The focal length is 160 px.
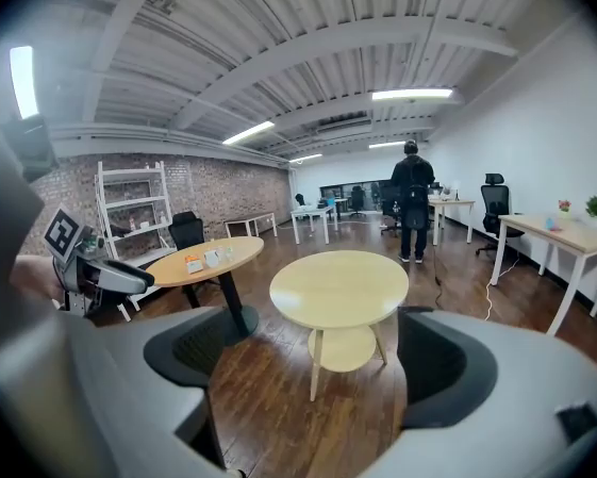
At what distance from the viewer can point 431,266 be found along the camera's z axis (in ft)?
5.612

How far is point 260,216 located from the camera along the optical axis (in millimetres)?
3953

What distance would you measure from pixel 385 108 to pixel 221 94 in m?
3.498

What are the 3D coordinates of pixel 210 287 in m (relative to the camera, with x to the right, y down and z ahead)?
(-1.290, 0.722, 2.169)

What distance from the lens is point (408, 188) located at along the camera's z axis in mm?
1642

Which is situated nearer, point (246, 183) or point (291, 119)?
point (291, 119)

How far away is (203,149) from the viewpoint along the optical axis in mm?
3158

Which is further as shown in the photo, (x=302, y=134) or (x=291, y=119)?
(x=302, y=134)

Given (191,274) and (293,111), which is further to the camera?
(293,111)

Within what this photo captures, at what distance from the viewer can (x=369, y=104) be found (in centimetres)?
228.1

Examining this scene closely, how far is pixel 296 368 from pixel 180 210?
3383mm

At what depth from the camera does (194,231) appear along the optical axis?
7.274ft

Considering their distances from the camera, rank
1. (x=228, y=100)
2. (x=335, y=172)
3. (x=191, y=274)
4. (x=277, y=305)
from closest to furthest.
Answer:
(x=277, y=305), (x=191, y=274), (x=228, y=100), (x=335, y=172)

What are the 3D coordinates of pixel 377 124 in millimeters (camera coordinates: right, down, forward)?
(2214, -3266, 3605)

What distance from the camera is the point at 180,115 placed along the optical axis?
200.2cm

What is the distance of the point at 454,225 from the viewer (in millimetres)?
2954

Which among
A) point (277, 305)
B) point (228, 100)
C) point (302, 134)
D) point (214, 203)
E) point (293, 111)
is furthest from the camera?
point (302, 134)

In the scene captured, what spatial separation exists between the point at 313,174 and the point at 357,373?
6.445 meters

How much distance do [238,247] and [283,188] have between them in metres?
5.835

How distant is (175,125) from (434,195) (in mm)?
5149

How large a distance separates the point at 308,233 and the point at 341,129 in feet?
9.521

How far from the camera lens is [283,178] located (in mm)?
6659

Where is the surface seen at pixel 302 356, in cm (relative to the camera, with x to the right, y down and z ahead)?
(2.0, 84.5, 102.5)
